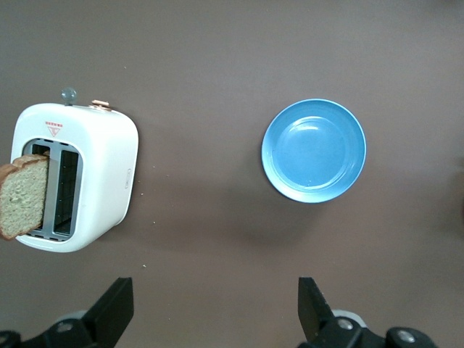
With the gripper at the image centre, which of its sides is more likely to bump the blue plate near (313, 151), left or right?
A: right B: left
A: right
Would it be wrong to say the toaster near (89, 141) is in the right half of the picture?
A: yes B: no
A: yes
